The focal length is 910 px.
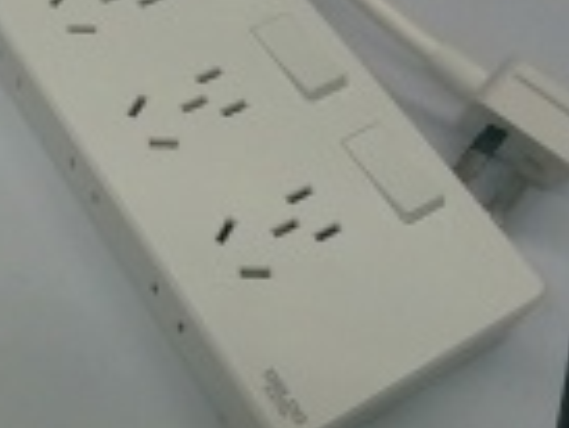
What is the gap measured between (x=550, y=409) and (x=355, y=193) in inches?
3.12

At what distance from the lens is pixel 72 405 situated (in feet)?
0.735

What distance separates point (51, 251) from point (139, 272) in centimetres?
2.8

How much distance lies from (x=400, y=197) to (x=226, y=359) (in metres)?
0.066

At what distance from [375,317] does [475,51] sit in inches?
4.82

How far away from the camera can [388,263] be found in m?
0.237

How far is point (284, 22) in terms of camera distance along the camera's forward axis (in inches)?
10.60

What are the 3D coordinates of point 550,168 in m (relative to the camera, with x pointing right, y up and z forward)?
(0.072, 0.012, 0.269)

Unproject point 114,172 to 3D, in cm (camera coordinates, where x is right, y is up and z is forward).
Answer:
(-4.5, 1.1, 23.3)

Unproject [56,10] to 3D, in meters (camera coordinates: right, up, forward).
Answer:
(-0.065, 0.058, 0.256)

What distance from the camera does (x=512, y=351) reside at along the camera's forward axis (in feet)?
0.859

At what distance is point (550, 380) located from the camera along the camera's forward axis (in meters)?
0.260

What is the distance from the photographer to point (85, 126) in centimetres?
23.8

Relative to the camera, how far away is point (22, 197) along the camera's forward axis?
251mm

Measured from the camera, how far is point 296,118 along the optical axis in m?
0.254

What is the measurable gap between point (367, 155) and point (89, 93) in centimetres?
7.7

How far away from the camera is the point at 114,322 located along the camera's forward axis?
23.8cm

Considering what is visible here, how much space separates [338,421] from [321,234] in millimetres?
49
